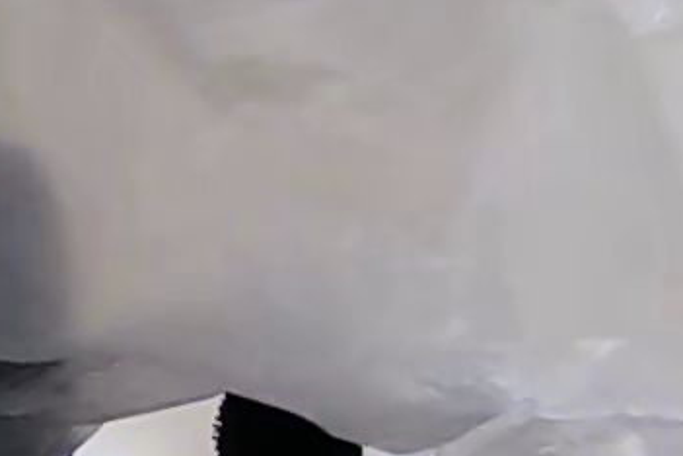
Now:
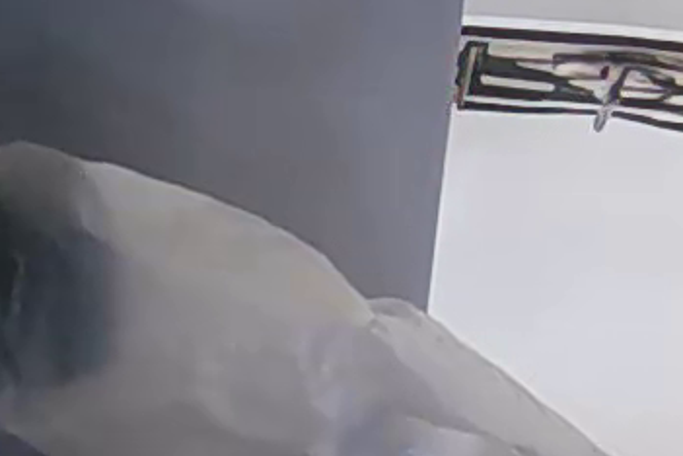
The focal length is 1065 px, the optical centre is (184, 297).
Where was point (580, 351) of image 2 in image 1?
out of view
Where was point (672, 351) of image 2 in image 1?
out of view
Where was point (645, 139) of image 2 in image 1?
out of view
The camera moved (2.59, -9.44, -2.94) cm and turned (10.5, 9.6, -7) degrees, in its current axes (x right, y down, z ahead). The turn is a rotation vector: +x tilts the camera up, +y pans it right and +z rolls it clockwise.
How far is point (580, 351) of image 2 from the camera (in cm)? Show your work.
In image 1: out of view, so can't triangulate
Depth by eye ≈ 54.5 cm
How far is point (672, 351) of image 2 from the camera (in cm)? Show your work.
In image 1: out of view, so can't triangulate
Depth by eye ≈ 52.7 cm
